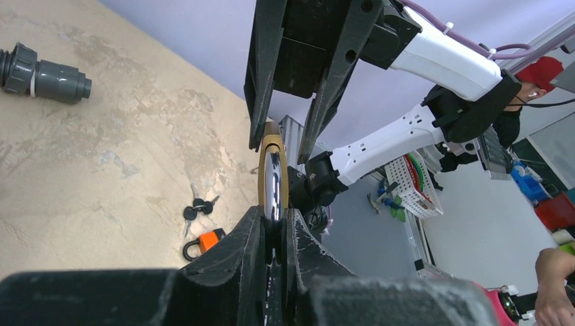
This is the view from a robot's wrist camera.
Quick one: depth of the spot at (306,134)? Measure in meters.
0.215

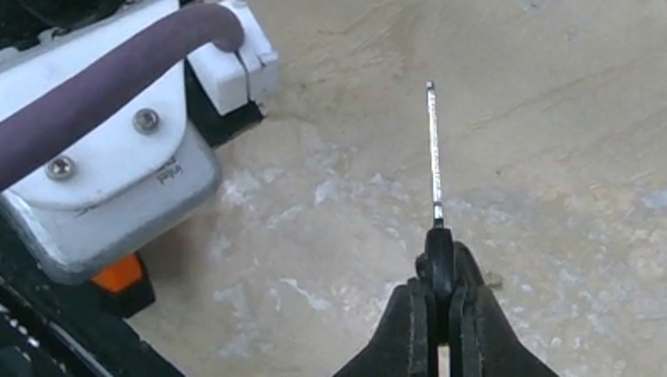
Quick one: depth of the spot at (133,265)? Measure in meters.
0.338

